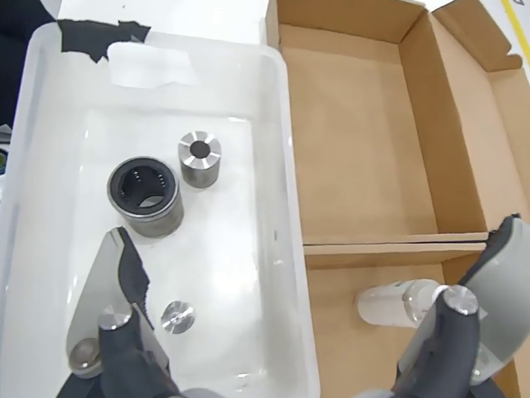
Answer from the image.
If I'm looking through this camera, how far away is the disc in centimetres?
24 cm

